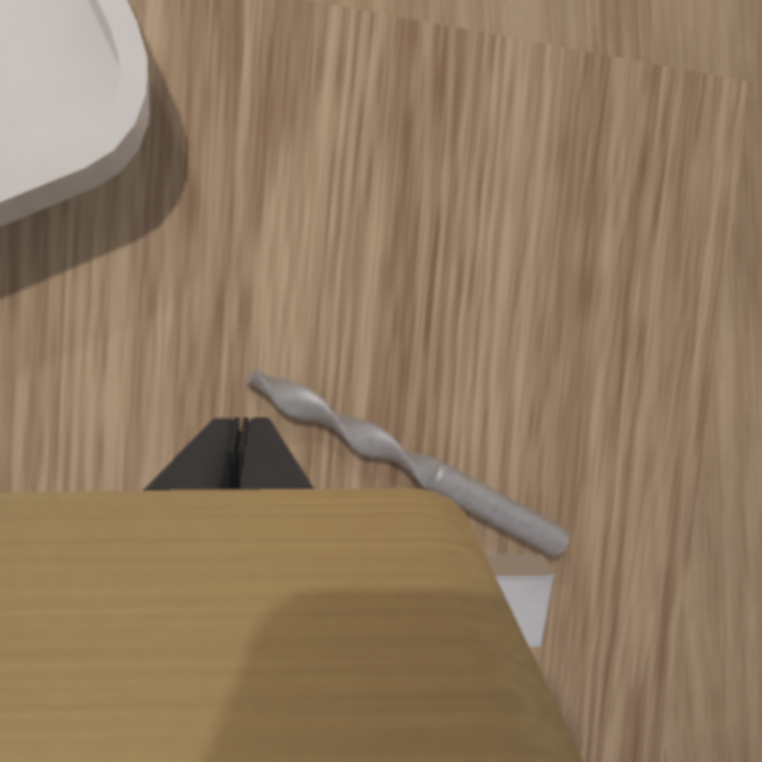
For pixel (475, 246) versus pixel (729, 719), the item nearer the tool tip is pixel (475, 246).
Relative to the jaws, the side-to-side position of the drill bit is 1.8 inches to the right.
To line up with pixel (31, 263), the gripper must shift left.
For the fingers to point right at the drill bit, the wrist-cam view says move down.
